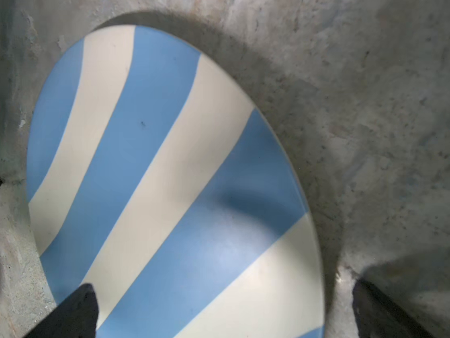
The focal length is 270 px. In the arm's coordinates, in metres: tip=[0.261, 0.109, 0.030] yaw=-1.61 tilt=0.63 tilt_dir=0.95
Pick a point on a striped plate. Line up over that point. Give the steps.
Striped plate: at (168, 208)
Where the gripper would land: (247, 267)
Gap right in the picture: about -0.043 m
Gap up in the picture: about 0.015 m
Picture right, in the arm's axes = (cos(yaw), sin(yaw)) = (cos(-1.61), sin(-1.61)) = (-0.039, -0.999)
Picture up, in the arm's axes = (-sin(yaw), cos(yaw)) = (0.999, -0.039)
Move = gap right * picture right + gap up * picture up = -0.043 * (-0.039, -0.999) + 0.015 * (0.999, -0.039) = (0.017, 0.042) m
Goal = tip + move = (0.261, 0.109) + (0.017, 0.042) = (0.278, 0.151) m
Length of the move = sqrt(0.017^2 + 0.042^2) = 0.045 m
Lined up before the move (within 0.02 m)? 0.045 >= 0.02, so no
